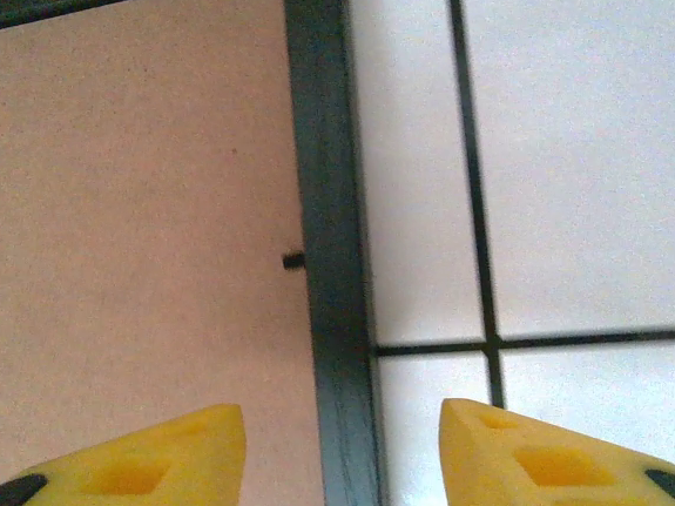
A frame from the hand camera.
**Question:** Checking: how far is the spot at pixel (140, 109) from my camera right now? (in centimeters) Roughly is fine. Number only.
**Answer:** 14

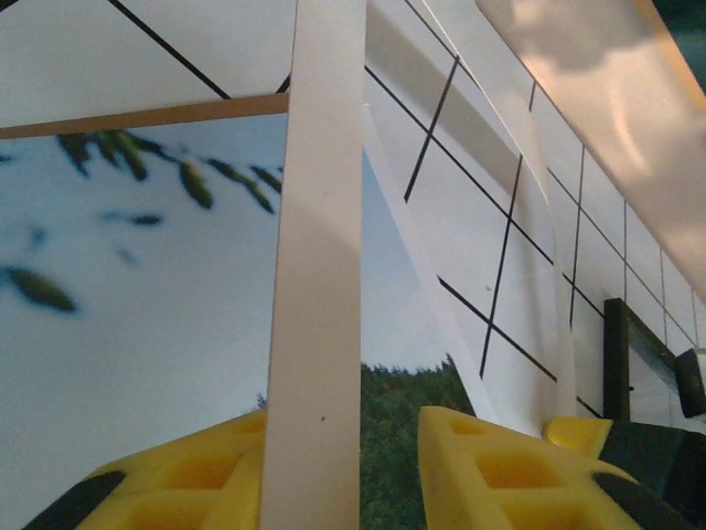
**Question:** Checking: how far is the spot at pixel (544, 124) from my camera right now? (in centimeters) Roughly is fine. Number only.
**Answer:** 44

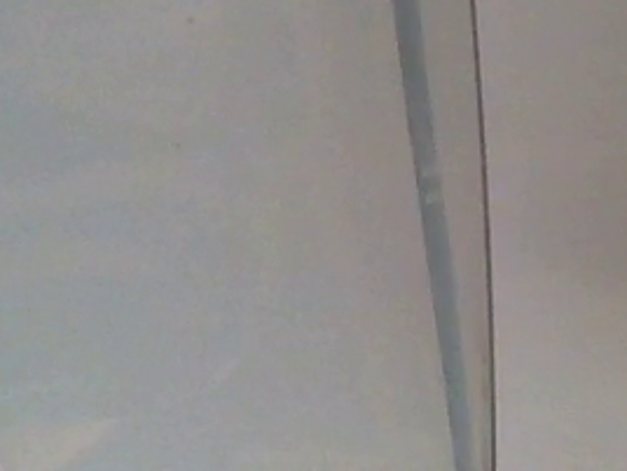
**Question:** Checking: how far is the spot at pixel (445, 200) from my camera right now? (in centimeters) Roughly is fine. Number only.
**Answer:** 13

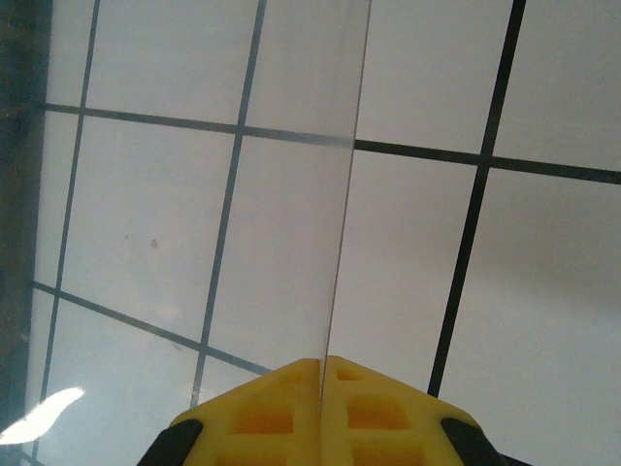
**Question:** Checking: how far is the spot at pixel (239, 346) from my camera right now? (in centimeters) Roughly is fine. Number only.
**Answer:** 17

